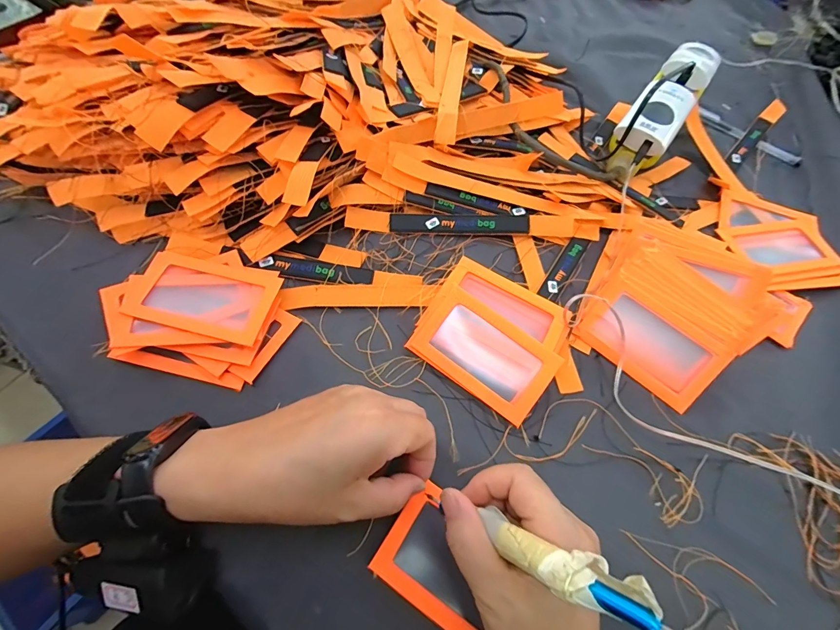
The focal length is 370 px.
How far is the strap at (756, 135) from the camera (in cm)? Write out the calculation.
Opposite edges: (782, 102), (728, 165)
Real size ≈ 10.3 cm
Apparent size = √((782 - 728)² + (165 - 102)²) = 83 px
Depth = focal length · real size / apparent size = 370 · 10.3 / 83 = 45.9 cm
